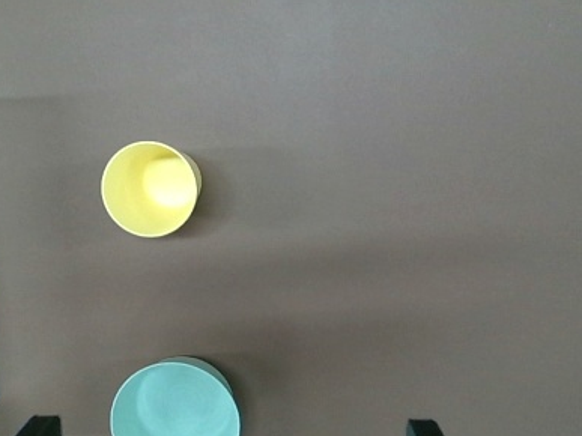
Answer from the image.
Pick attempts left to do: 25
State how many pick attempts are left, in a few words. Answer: 25 pick attempts
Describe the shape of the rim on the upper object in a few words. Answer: round, like a circle
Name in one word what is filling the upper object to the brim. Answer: Nothing
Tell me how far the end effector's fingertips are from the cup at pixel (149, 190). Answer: 39.3 centimetres
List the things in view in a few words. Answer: yellow cup, light blue container, dark gripper tips
